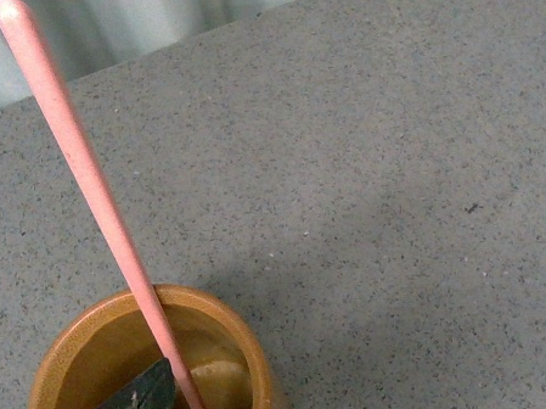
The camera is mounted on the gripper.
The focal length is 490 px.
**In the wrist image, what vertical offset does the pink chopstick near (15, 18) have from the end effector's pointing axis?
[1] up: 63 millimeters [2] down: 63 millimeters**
[1]

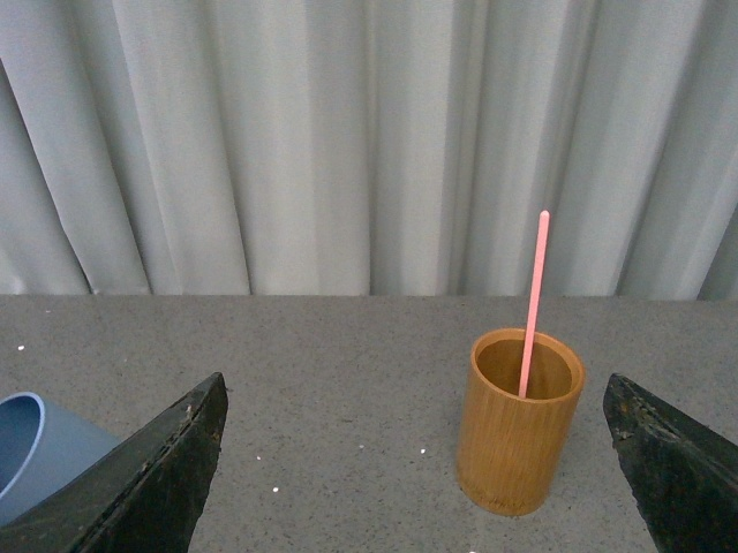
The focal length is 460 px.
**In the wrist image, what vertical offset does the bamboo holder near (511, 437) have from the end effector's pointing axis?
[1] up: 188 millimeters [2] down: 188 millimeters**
[2]

